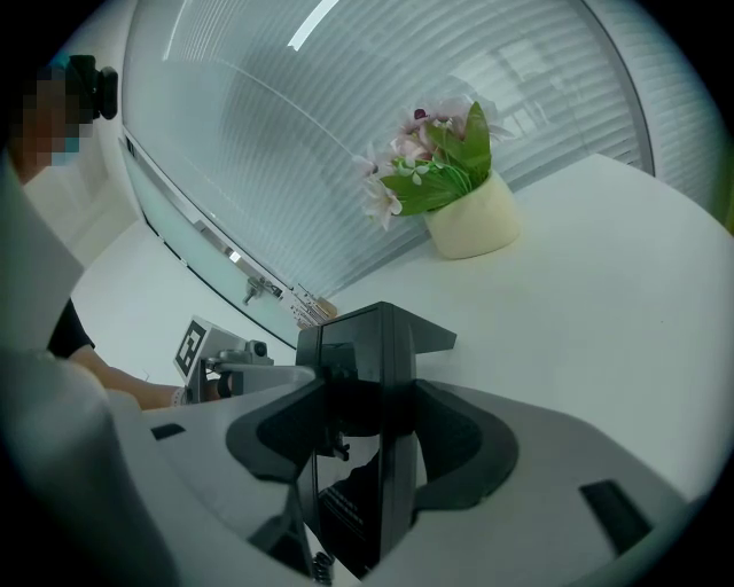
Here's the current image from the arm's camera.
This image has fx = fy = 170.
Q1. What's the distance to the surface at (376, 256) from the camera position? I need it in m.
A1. 0.446 metres

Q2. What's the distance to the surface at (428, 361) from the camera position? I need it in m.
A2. 0.175 metres

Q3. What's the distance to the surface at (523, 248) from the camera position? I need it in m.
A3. 0.162 metres

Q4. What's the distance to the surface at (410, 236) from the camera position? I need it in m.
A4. 0.386 metres

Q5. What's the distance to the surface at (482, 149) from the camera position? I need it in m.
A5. 0.132 metres

